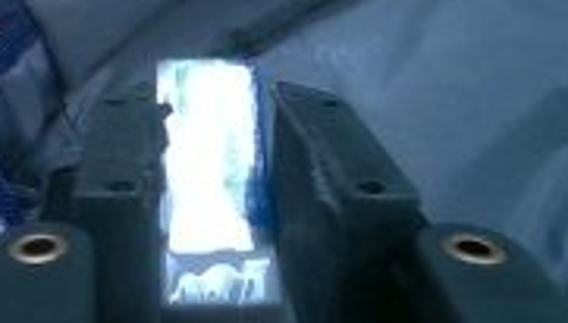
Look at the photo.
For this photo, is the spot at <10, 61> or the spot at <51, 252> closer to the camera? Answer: the spot at <51, 252>
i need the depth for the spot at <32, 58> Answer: 13.9 cm
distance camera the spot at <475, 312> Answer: 6.6 cm
